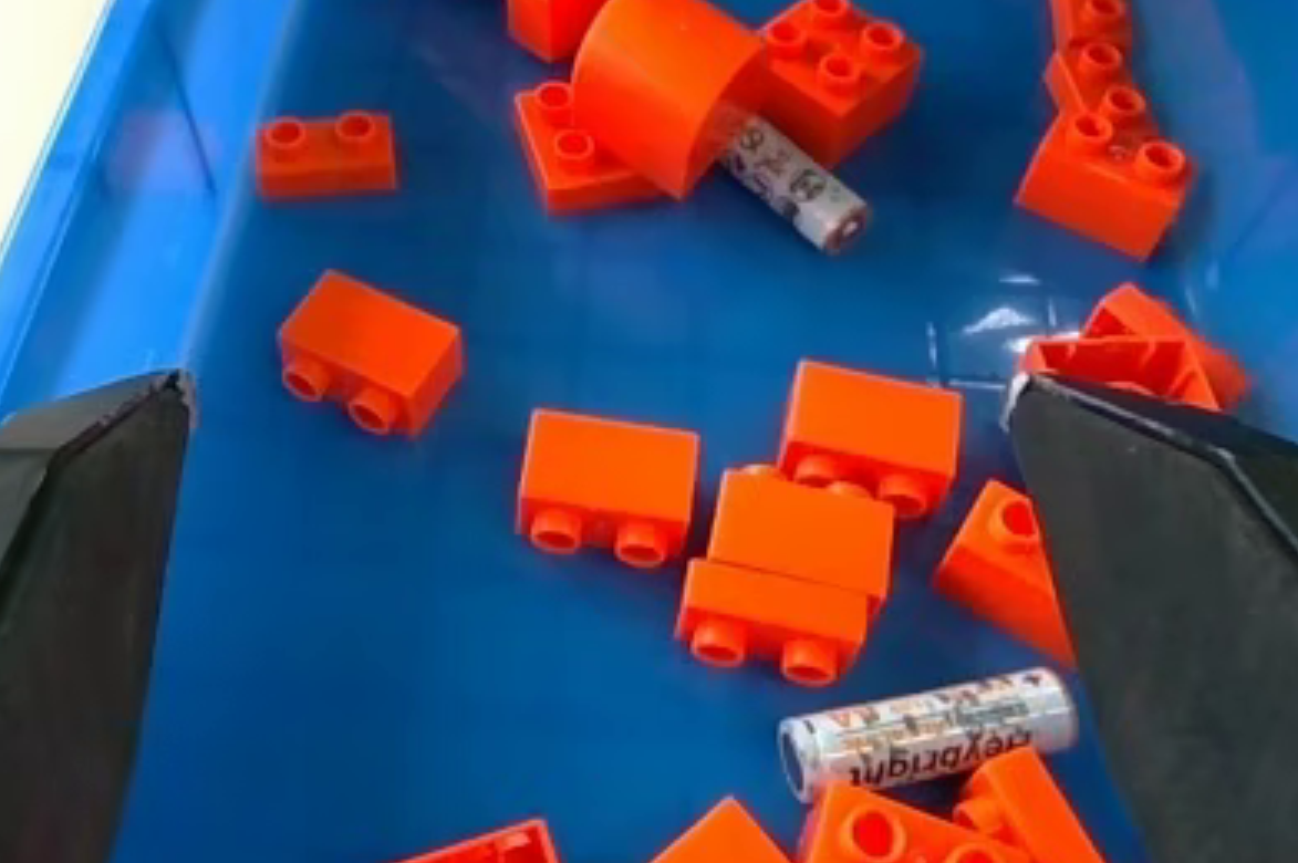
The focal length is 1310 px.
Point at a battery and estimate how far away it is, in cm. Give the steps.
Location: (941, 731)
Opposite edges: (921, 694), (937, 776)
Apparent span = sqrt((937 - 921)^2 + (776 - 694)^2) = 84 px
Physical span ≈ 1.2 cm
Distance from the camera = focal length * physical span / apparent span = 1310 * 1.2 / 84 = 18.7 cm
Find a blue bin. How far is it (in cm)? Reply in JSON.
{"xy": [386, 682], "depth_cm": 21.4}
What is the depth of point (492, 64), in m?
0.305
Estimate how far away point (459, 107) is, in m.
0.295
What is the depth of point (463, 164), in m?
0.285
